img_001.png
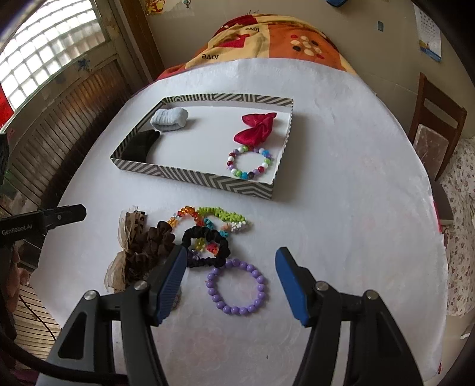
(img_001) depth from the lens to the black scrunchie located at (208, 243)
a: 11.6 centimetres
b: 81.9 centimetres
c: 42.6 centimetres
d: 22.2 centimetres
d
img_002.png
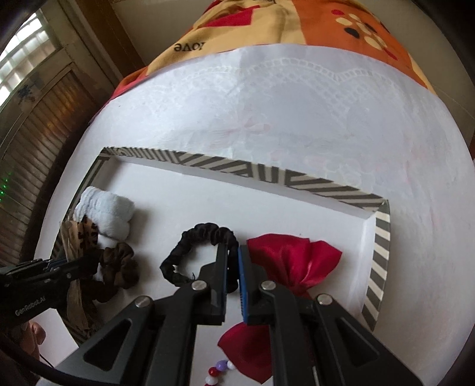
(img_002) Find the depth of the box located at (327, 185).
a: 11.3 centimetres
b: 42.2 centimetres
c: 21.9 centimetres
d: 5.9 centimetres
a
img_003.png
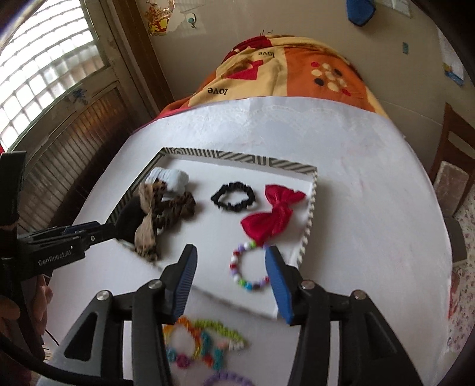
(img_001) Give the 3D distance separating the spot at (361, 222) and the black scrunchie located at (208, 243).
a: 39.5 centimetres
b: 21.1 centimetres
b
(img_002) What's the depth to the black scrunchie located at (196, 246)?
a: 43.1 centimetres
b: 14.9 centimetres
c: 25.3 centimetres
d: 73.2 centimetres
b
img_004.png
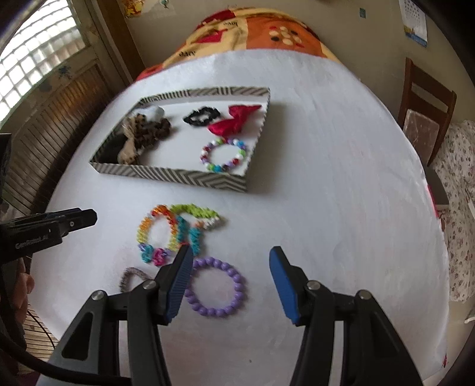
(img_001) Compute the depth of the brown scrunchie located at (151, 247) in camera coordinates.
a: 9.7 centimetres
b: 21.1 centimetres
b
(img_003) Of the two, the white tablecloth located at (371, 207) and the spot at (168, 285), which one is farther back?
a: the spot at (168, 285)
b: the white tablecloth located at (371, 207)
b
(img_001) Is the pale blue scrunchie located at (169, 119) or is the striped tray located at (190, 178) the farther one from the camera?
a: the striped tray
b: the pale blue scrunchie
b
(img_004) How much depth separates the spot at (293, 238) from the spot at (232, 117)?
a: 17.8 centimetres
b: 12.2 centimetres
b
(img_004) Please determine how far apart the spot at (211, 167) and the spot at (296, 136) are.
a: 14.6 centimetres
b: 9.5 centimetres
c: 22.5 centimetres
a
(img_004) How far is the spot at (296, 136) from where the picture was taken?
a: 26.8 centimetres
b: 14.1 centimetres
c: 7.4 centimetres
a
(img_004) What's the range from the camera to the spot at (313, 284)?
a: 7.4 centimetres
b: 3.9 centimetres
a
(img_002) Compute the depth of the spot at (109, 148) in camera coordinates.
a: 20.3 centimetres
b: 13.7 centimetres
a
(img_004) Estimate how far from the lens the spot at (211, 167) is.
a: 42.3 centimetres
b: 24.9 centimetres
b
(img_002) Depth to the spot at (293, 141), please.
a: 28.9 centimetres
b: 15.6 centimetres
b
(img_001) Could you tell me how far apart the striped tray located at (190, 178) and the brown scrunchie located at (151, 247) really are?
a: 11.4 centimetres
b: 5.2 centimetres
a
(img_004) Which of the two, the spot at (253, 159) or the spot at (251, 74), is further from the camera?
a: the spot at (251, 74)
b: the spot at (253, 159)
a
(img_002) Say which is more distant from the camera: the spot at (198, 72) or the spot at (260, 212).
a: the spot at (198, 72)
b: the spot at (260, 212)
a
